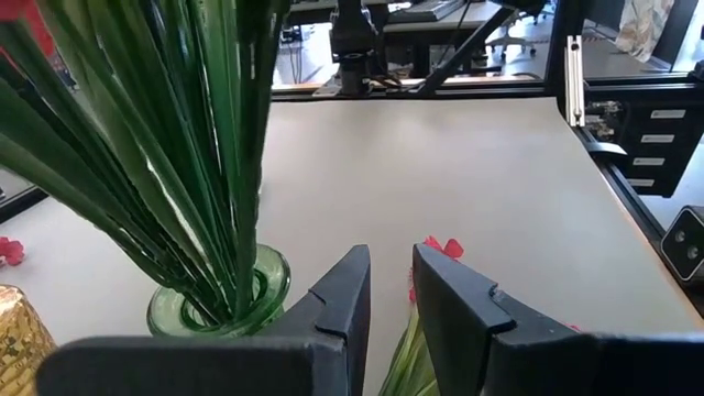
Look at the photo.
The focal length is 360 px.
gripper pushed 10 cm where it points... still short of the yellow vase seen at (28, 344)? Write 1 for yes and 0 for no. 0
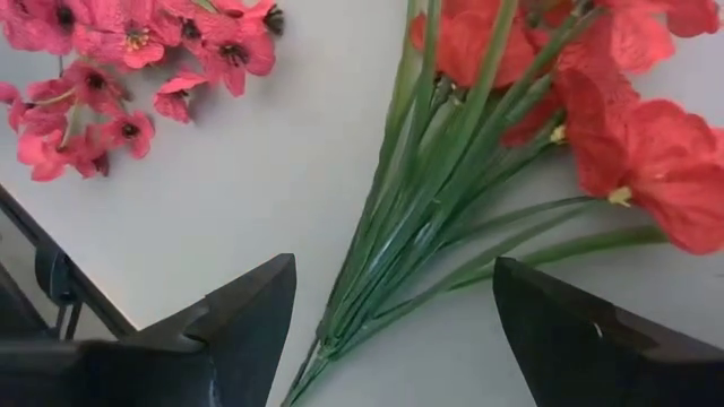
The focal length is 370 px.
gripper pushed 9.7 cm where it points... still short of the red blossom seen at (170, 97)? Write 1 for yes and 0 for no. 0
